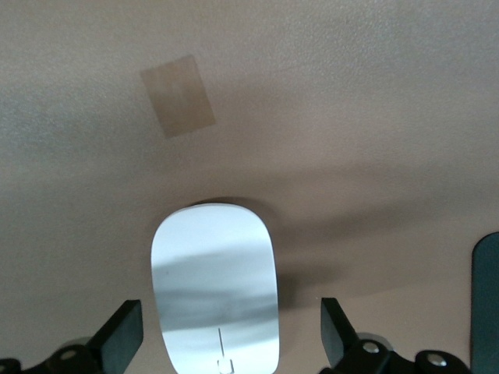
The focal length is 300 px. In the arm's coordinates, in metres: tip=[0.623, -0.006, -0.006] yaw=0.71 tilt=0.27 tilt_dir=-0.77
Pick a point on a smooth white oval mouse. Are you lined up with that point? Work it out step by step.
Smooth white oval mouse: at (215, 280)
Where the gripper would land: (232, 304)
Error right in the image ≈ -0.007 m
Error up in the image ≈ 0.024 m
Image right, in the arm's axes = (cos(yaw), sin(yaw)) = (cos(0.71), sin(0.71)) = (0.758, 0.652)
Image up, in the arm's axes = (-sin(yaw), cos(yaw)) = (-0.652, 0.758)
Move = error right × image right + error up × image up = -0.007 × (0.758, 0.652) + 0.024 × (-0.652, 0.758) = (-0.021, 0.014) m
Target = tip + move = (0.623, -0.006) + (-0.021, 0.014) = (0.602, 0.008) m
Length of the move = √((-0.021)² + 0.014²) = 0.025 m
Lined up (within 0.02 m)? 0.025 ≥ 0.02, so no
